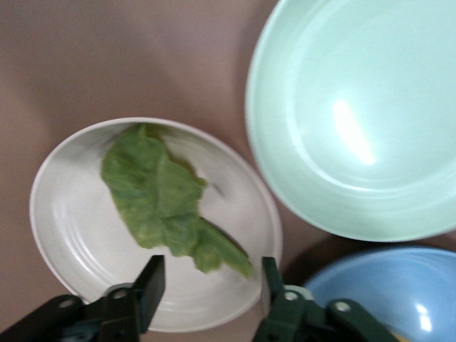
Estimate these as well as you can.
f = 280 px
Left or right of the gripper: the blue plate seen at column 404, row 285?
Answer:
Confirmed: right.
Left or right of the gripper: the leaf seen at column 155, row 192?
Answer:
Confirmed: left.
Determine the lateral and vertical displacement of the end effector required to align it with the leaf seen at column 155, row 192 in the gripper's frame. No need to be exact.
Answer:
You'd move 2 in to the left and 2 in up.
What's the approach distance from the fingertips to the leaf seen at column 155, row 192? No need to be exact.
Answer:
The leaf seen at column 155, row 192: 2 in.
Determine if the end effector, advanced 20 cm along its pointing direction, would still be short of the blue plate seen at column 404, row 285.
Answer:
no
